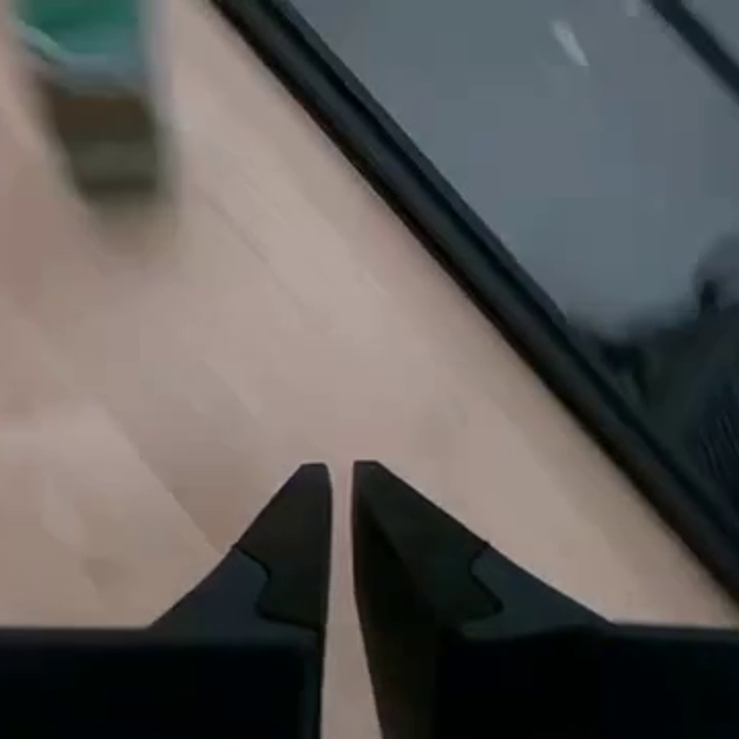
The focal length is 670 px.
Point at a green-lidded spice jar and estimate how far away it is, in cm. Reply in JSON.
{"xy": [81, 33], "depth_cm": 19.4}
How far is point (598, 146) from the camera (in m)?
1.245
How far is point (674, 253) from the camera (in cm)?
122.3
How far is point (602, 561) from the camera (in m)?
0.290
